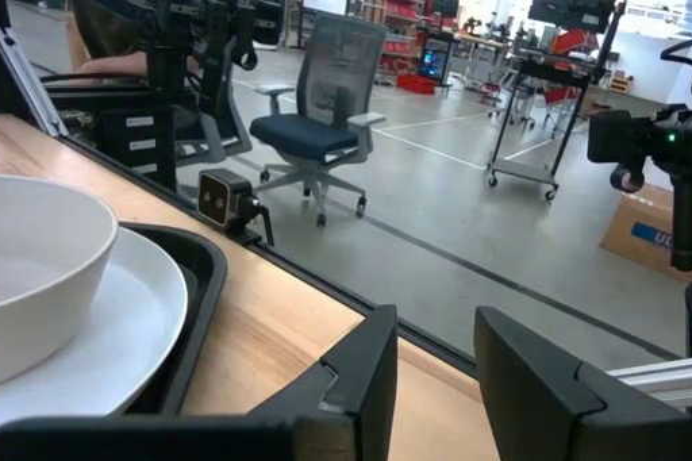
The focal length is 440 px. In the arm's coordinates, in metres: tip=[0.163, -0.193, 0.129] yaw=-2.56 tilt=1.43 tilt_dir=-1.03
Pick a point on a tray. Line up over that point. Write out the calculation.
Tray: pixel (199, 257)
Spot straight below the gripper: below the picture
Gap right in the picture ≈ -0.144 m
Gap up in the picture ≈ 0.220 m
Picture right, in the arm's axes = (cos(yaw), sin(yaw)) = (cos(-2.56), sin(-2.56)) = (-0.836, -0.549)
Picture up, in the arm's axes = (-sin(yaw), cos(yaw)) = (0.549, -0.836)
Move = gap right · picture right + gap up · picture up = -0.144 · (-0.836, -0.549) + 0.220 · (0.549, -0.836) = (0.241, -0.105) m
Goal = tip + move = (0.163, -0.193) + (0.241, -0.105) = (0.404, -0.298) m
Length of the move = √(0.241² + (-0.105)²) = 0.263 m
Lined up already (within 0.02 m)? 0.263 ≥ 0.02, so no
